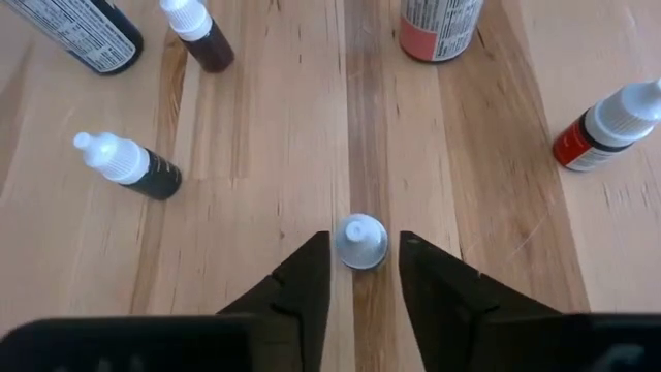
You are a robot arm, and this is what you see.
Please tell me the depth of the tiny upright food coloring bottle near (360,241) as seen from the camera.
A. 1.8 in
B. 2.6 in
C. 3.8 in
C. 3.8 in
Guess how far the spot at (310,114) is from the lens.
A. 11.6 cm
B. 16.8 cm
B. 16.8 cm
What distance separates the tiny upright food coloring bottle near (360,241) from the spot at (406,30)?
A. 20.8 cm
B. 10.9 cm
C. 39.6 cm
B. 10.9 cm
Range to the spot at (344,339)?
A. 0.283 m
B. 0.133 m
B. 0.133 m
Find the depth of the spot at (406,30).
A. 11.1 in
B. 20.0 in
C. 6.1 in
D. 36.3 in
C. 6.1 in
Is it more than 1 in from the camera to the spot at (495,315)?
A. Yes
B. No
A. Yes
